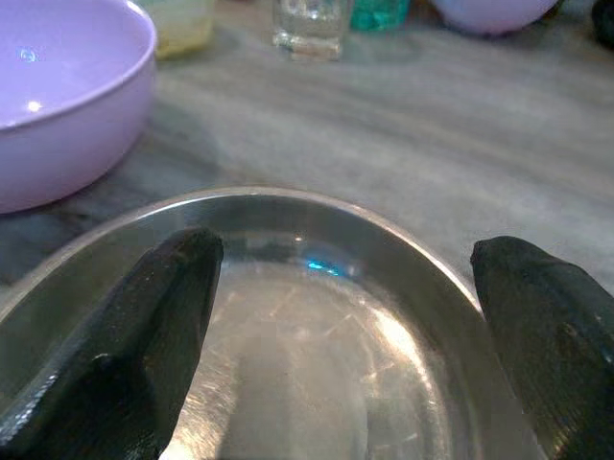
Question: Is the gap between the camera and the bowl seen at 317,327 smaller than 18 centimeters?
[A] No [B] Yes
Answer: B

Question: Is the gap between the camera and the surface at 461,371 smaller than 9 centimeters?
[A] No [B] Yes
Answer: A

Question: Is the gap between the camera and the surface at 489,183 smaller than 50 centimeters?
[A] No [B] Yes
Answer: B

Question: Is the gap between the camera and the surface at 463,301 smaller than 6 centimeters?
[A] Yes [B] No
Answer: B

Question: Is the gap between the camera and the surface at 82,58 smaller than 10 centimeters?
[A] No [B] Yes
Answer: A

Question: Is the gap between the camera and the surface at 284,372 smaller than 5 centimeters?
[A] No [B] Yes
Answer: A

